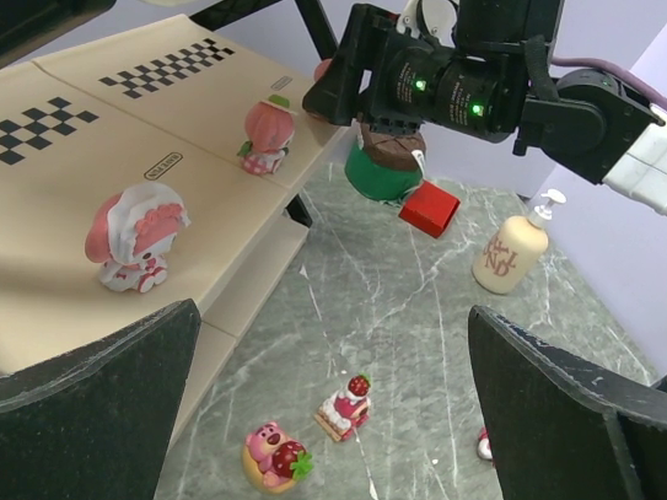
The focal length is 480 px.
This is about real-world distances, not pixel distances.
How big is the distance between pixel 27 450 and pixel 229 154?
351 mm

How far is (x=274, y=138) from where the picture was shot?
1.216 ft

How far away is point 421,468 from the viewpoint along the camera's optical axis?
0.516 m

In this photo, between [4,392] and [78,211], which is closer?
[4,392]

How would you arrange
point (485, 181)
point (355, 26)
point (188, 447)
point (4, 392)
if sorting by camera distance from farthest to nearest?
point (485, 181) → point (188, 447) → point (355, 26) → point (4, 392)

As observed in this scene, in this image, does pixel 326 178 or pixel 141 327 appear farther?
pixel 326 178

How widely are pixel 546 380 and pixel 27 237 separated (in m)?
0.290

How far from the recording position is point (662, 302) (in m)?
0.842

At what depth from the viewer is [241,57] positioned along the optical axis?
0.559m

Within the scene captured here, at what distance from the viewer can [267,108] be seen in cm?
36.7

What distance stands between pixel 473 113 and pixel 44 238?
0.299 metres

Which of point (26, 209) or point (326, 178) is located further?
point (326, 178)

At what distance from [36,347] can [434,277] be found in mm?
618

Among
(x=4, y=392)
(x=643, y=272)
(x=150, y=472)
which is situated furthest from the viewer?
(x=643, y=272)

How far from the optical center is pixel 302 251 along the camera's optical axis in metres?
0.707

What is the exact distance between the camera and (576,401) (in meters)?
0.075

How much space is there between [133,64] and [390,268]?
1.470 ft

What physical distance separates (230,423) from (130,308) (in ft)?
0.848

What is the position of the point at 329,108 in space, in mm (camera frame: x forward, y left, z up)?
(443, 3, 130)

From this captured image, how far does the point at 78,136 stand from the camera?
14.13 inches

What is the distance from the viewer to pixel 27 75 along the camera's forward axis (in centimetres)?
39.2

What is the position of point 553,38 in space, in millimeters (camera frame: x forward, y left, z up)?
(321, -149, 144)

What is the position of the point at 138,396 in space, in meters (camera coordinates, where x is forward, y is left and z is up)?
(0.110, 0.045, -0.033)
